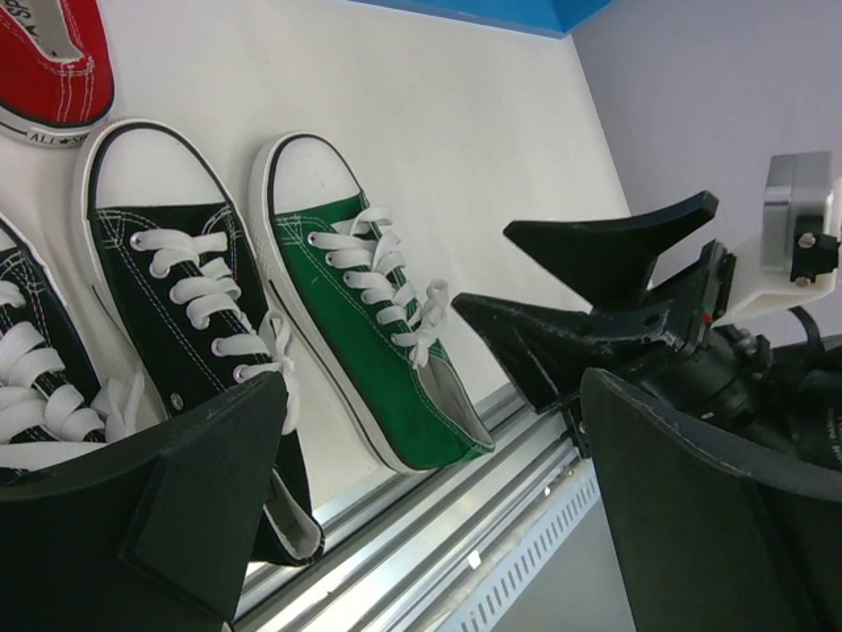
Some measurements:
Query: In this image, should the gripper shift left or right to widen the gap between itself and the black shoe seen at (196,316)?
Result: Right
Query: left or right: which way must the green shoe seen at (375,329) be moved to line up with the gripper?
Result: Right
